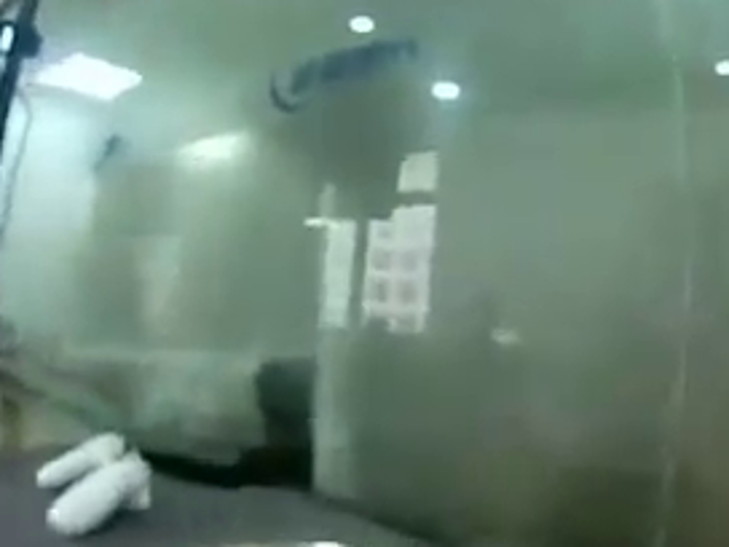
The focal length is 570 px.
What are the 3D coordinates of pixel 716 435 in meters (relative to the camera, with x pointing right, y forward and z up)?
(0.296, 0.389, -0.124)

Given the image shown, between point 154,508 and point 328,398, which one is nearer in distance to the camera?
point 154,508

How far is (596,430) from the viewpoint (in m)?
0.46

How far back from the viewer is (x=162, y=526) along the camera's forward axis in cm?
45.6

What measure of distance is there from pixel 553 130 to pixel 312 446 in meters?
0.46

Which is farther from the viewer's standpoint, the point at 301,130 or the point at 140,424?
the point at 140,424

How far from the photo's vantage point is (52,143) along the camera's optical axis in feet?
4.24

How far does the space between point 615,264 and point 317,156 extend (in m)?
0.39

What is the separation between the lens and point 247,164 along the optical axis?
30.83 inches

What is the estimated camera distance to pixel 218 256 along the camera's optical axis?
81.0cm

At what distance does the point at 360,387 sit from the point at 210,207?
14.91 inches

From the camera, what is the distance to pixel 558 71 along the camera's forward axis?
1.690ft

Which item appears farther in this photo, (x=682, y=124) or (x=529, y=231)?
(x=529, y=231)

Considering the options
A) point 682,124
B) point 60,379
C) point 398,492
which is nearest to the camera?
point 682,124

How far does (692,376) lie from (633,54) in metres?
0.30

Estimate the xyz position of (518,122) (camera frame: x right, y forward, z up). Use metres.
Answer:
(0.155, 0.540, 0.154)

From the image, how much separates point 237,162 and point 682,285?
24.01 inches

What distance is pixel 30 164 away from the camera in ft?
4.56

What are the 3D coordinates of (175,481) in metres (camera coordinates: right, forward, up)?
(-0.221, 0.605, -0.242)

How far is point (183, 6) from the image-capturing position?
95.4cm

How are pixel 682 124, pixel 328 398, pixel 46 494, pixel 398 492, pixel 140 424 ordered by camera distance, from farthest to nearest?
pixel 140 424 → pixel 328 398 → pixel 398 492 → pixel 46 494 → pixel 682 124

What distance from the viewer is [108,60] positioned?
1.14 m

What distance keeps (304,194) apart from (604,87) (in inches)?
15.22
